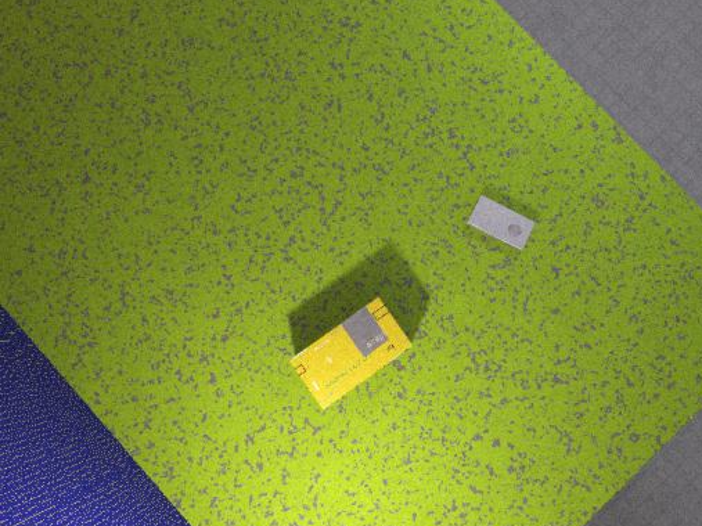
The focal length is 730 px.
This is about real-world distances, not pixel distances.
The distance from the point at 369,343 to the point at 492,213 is 28.2 cm.
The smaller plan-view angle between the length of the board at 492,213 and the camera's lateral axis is 28°.
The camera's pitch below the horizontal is 83°.
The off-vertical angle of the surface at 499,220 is 90°.
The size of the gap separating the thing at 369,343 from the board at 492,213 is 18.1 cm.
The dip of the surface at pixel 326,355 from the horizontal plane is 0°.
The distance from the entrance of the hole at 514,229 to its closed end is 0.8 cm.
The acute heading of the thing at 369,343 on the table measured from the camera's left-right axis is 35°.
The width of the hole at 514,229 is 2.2 cm.
